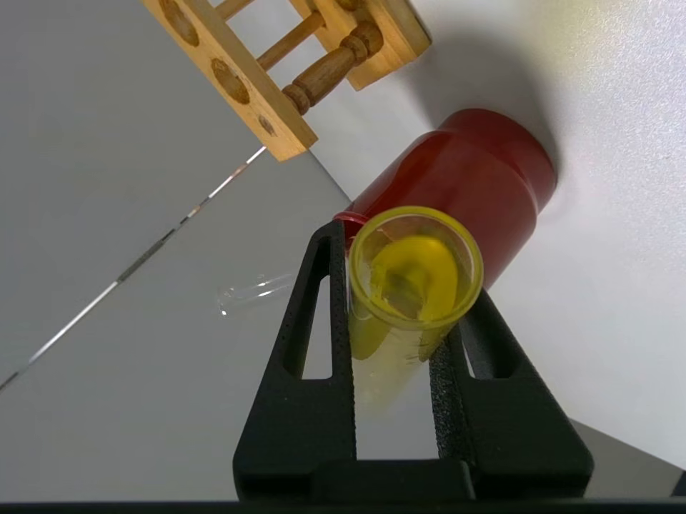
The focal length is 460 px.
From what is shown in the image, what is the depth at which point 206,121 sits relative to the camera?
1.289ft

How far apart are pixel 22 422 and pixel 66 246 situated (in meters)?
0.145

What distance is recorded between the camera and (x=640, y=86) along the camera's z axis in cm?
16.8

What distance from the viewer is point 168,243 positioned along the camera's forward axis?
0.391m

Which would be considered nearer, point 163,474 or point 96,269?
point 96,269

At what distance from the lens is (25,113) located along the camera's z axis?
0.339m

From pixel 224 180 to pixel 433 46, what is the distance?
237mm

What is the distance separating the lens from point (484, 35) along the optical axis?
0.199m

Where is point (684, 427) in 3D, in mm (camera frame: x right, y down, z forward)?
(247, 123, 331)

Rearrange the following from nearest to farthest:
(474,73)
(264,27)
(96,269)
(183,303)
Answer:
(474,73) → (264,27) → (96,269) → (183,303)

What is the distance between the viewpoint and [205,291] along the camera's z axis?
0.408 m

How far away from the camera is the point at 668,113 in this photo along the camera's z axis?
0.168m

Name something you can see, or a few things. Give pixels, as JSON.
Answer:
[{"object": "yellow tube", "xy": [415, 274]}]

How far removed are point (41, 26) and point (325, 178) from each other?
0.824 ft

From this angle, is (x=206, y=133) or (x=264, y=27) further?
(x=206, y=133)

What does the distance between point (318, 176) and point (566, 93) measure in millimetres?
275

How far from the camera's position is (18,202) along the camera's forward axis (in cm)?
34.4

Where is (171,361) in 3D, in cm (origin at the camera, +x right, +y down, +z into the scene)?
(-14.9, 9.1, 40.2)
